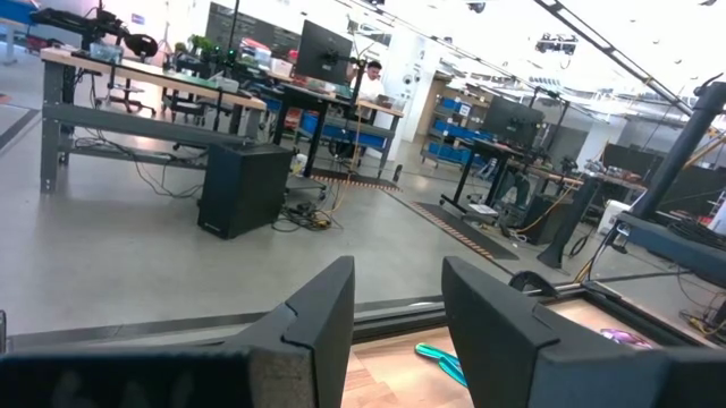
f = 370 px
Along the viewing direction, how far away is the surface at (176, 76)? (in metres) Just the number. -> 1.801
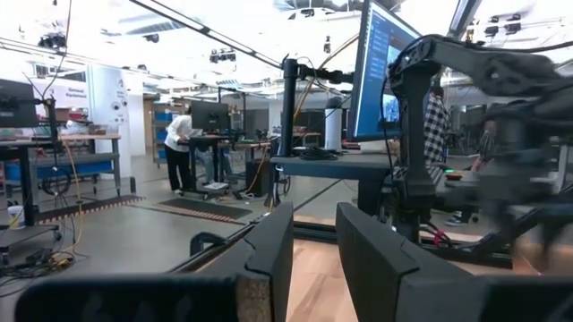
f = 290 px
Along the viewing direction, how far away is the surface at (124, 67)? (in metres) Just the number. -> 5.372
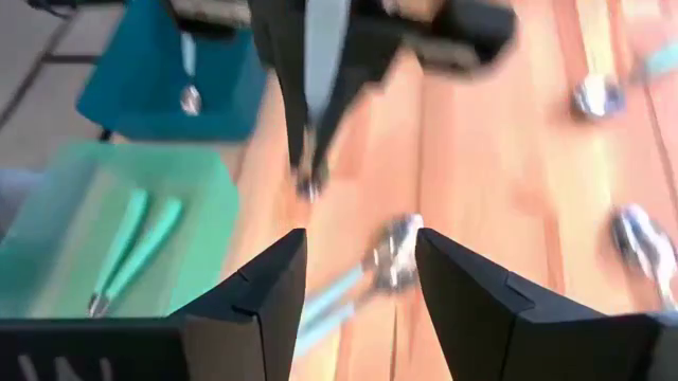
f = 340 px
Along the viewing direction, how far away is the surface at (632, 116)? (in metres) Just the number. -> 0.326
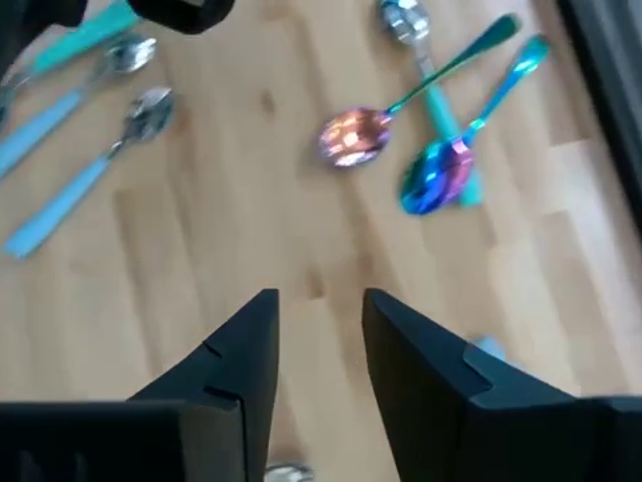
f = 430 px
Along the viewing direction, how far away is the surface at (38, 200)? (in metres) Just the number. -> 0.291
